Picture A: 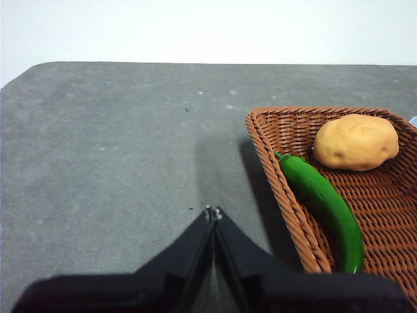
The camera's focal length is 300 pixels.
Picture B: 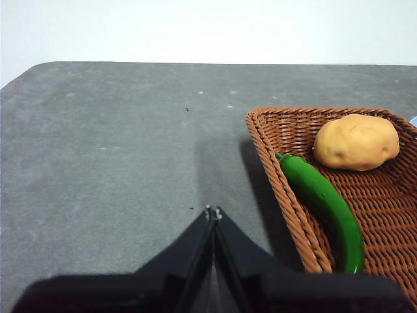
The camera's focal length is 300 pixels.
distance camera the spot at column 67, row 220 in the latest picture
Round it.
28 cm

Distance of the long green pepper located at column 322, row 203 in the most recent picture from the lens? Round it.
27 cm

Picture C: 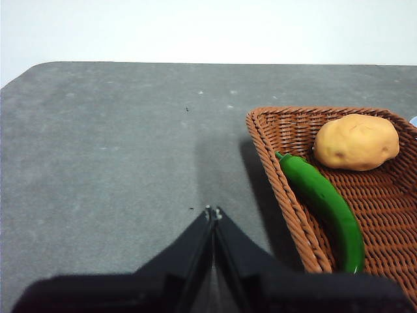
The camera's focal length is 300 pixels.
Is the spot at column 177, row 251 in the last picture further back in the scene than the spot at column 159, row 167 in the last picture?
no

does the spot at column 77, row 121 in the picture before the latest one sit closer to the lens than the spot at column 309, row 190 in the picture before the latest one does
no

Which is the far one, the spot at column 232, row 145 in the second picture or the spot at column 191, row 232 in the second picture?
the spot at column 232, row 145 in the second picture

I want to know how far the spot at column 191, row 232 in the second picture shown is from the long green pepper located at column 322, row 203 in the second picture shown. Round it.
19 cm

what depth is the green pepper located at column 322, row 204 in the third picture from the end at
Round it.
26 cm

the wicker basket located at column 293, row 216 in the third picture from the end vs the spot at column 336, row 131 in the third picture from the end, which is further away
the spot at column 336, row 131 in the third picture from the end

